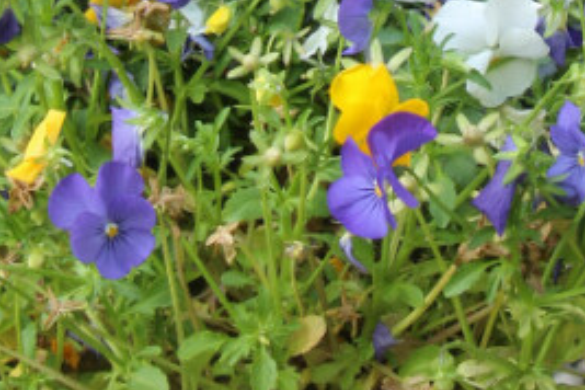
### What's the physical length of the purple pansy flower at (377,174)? Measure in cm. No need to be exact. Just the number.
4

### distance from camera to the purple pansy flower at (377,174)? Measure in cm. No need to be exact. Just the number.
77

